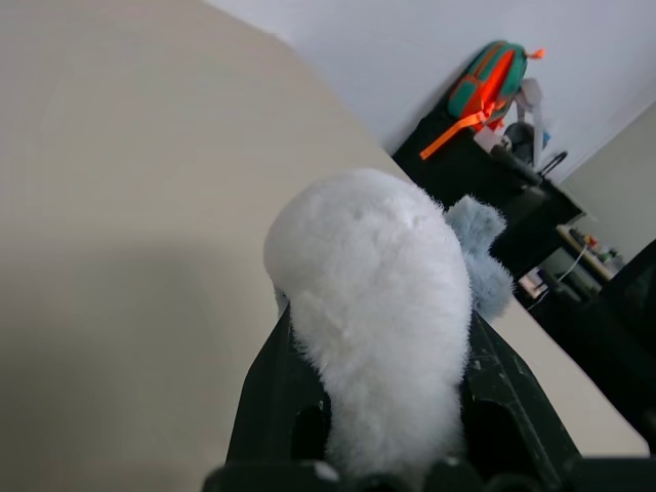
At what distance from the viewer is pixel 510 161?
3.113 feet

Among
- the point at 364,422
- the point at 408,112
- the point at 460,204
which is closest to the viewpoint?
the point at 364,422

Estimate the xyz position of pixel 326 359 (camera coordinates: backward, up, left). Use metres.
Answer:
(-0.063, -0.017, 0.001)

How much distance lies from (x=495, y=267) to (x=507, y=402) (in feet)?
0.124

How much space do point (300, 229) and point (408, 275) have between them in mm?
22

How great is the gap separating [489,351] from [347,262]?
0.091 ft

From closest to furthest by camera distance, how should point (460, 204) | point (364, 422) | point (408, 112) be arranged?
1. point (364, 422)
2. point (460, 204)
3. point (408, 112)

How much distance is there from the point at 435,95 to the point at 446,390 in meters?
1.134

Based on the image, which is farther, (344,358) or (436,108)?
(436,108)

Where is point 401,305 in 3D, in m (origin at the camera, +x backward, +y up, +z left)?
(-0.063, -0.009, -0.011)

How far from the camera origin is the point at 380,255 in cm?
6.7

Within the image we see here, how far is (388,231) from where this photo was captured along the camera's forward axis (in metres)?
0.069

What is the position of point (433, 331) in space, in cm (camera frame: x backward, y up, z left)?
(-6.2, -1.3, -1.6)

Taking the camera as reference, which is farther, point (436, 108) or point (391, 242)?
point (436, 108)

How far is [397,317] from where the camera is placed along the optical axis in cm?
6.3

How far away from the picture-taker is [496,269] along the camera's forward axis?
0.089 meters

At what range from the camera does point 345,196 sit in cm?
7.6

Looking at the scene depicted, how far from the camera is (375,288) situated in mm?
65

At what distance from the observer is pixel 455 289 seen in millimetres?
67

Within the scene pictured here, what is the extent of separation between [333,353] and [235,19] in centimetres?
63.5

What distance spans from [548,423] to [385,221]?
0.039 m

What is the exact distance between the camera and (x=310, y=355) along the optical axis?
6.5cm

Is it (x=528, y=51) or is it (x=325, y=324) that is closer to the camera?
(x=325, y=324)
